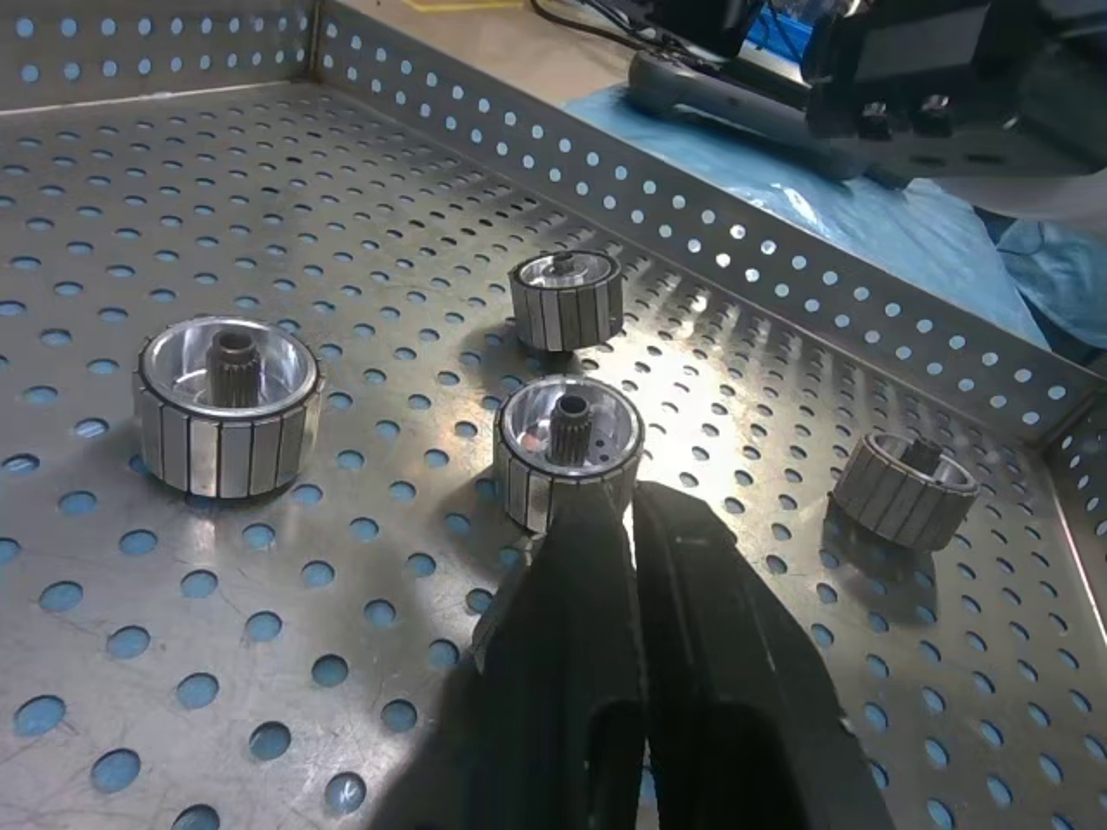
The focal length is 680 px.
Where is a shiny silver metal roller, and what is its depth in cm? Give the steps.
Pixel: (566, 293)
Endpoints: (515, 307), (621, 294)
Size in pixels = √((621 - 515)² + (307 - 294)²) = 107 px
Physical size ≈ 3.4 cm
Depth = focal length · physical size / size in pixels = 680 · 3.4 / 107 = 21.6 cm
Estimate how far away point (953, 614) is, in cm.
19.1
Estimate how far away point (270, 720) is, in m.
0.111
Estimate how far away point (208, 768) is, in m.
0.102
